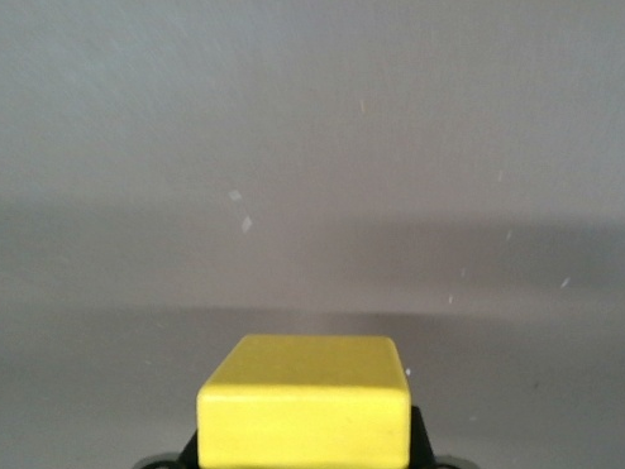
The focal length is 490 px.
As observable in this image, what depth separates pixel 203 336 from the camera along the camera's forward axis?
0.780 ft

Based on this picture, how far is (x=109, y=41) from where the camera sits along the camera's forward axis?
0.216 m

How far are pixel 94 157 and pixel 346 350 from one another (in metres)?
0.150

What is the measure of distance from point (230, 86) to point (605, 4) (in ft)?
0.520

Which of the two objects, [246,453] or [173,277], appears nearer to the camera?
[246,453]

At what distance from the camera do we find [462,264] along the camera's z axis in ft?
0.719

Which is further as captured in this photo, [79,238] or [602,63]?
[79,238]

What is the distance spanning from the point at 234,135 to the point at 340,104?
0.048m

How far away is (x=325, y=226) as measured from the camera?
22.2 cm

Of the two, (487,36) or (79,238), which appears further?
(79,238)

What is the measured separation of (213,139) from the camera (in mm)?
219

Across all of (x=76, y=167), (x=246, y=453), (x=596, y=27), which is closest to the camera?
(x=246, y=453)

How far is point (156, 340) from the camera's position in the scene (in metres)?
0.240

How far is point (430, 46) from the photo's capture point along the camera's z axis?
20.3cm

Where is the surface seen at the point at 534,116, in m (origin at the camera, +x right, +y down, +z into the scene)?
(0.095, -0.050, 0.204)

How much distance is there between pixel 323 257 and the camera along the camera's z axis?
225mm

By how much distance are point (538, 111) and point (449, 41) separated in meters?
0.048

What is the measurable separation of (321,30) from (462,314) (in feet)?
0.458

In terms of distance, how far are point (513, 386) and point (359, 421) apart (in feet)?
0.478

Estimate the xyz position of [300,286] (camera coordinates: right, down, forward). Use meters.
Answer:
(-0.005, 0.024, 0.228)

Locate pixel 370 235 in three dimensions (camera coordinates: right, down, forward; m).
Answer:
(0.026, 0.001, 0.221)

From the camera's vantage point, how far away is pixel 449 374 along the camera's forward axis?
0.754 ft

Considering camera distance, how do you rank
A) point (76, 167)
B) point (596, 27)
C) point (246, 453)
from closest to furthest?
point (246, 453) → point (596, 27) → point (76, 167)
